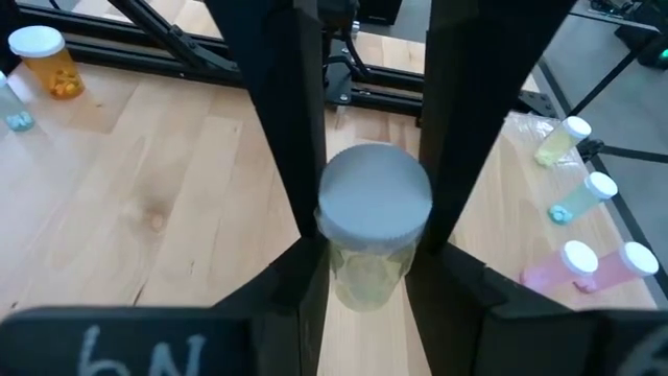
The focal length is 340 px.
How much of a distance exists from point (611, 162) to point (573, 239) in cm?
196.3

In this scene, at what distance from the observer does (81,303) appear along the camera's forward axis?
10.83 inches

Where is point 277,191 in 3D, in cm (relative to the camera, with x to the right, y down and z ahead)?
(-6.1, 0.8, 37.1)

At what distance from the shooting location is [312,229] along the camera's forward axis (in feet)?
0.277

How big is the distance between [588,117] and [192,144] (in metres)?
2.417

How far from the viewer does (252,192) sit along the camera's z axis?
1.195 feet

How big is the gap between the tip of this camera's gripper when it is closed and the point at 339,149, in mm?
318

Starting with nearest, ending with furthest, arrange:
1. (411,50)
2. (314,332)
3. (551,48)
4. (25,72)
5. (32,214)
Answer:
1. (314,332)
2. (32,214)
3. (25,72)
4. (411,50)
5. (551,48)

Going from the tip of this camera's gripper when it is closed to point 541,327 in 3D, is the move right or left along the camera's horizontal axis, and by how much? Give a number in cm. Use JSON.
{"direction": "right", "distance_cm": 1.7}

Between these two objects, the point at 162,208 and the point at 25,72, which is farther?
the point at 25,72

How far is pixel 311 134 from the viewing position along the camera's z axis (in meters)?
0.069

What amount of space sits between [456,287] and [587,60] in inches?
125.63

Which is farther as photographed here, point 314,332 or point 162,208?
point 162,208

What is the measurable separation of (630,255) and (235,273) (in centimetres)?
33.5

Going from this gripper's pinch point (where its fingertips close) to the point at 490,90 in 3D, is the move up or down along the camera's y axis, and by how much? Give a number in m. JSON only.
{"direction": "up", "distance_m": 0.035}

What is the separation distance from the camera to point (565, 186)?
0.389 m

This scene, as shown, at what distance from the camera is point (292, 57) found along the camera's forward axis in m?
0.060

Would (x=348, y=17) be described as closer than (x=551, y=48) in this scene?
Yes

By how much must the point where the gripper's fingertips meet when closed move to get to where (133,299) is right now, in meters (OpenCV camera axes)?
(-0.180, 0.079, 0.175)

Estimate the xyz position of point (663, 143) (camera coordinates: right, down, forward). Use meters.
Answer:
(1.997, -0.243, 2.011)

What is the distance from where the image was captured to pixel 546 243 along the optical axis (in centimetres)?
33.6

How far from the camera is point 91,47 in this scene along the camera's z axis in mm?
430

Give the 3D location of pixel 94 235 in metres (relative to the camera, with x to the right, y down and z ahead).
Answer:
(-0.221, 0.048, 0.309)

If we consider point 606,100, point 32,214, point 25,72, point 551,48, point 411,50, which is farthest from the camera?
point 551,48

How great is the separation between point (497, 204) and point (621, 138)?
2.250 m

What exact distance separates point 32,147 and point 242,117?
0.220m

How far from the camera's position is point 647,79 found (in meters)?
2.450
